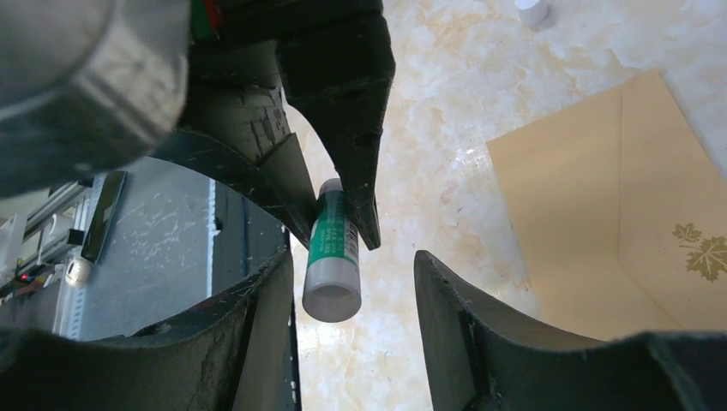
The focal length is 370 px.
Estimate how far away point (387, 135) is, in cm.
33.9
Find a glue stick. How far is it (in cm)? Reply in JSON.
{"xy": [332, 288], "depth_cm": 12.0}
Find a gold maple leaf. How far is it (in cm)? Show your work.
Position in the image: (707, 260)
Endpoints: (706, 239), (706, 278)
Apparent span = 278 − 239 = 39 px
Physical span ≈ 2.1 cm
Depth = focal length × physical span ÷ apparent span = 370 × 2.1 ÷ 39 = 19.9 cm
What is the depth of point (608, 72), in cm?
24.5
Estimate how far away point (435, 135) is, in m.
0.311
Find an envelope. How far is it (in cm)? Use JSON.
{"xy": [614, 187], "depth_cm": 22.6}
